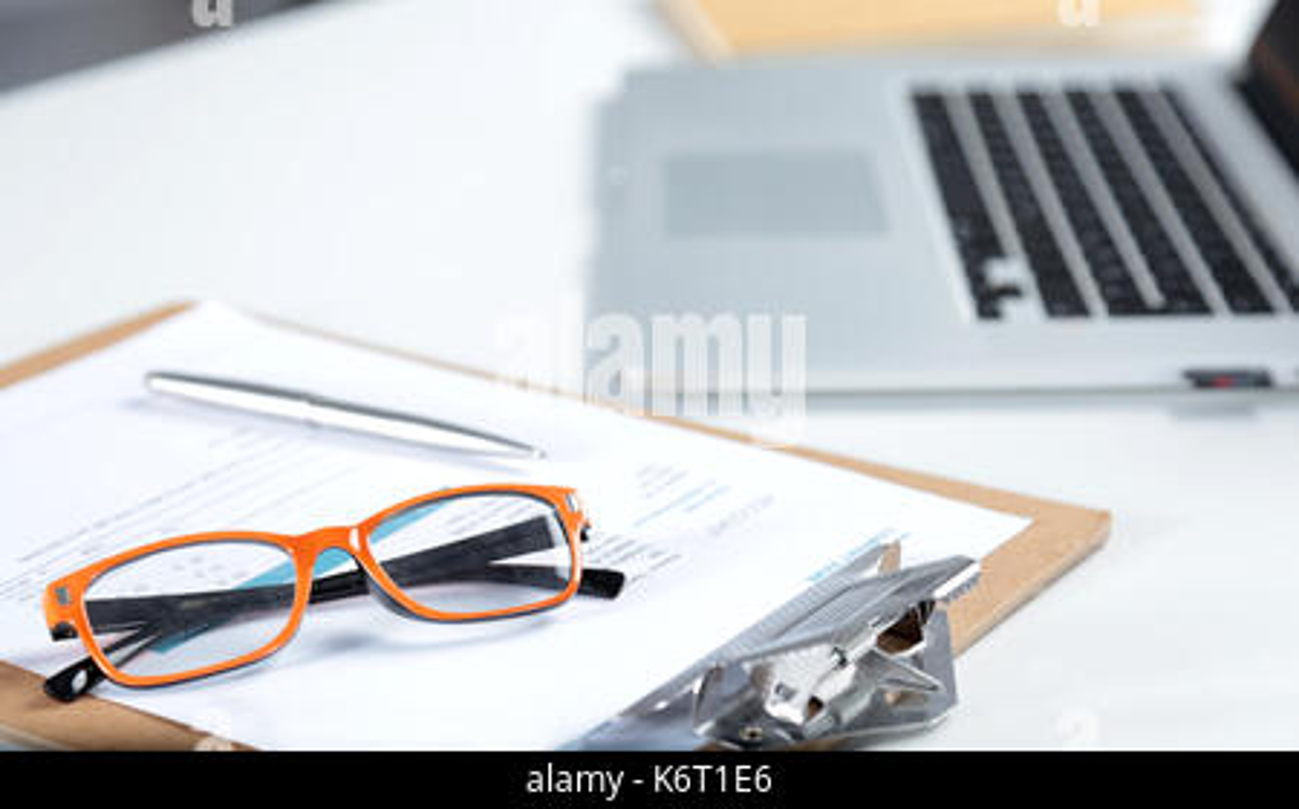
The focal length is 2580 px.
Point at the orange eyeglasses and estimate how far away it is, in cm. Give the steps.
Position in the image: (313, 567)
Opposite edges: (53, 631), (584, 533)
Apparent size = √((584 − 53)² + (631 − 533)²) = 540 px
Physical size ≈ 13.5 cm
Distance = focal length × physical size / apparent size = 2580 × 13.5 / 540 = 64.5 cm
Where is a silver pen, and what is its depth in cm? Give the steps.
Position in the image: (333, 414)
Opposite edges: (145, 377), (541, 455)
Apparent size = √((541 − 145)² + (455 − 377)²) = 404 px
Physical size ≈ 11.7 cm
Distance = focal length × physical size / apparent size = 2580 × 11.7 / 404 = 74.7 cm
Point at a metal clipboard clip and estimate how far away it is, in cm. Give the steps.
Position in the image: (815, 668)
Opposite edges: (575, 746), (977, 579)
Apparent size = √((977 − 575)² + (746 − 579)²) = 435 px
Physical size ≈ 10.1 cm
Distance = focal length × physical size / apparent size = 2580 × 10.1 / 435 = 59.9 cm
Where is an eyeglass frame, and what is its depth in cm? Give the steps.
Position in the image: (304, 582)
Opposite edges: (50, 634), (587, 535)
Apparent size = √((587 − 50)² + (634 − 535)²) = 546 px
Physical size ≈ 13.2 cm
Distance = focal length × physical size / apparent size = 2580 × 13.2 / 546 = 62.4 cm
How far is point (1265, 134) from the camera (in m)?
0.971
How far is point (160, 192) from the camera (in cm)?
98.6
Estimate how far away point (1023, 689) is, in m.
0.622
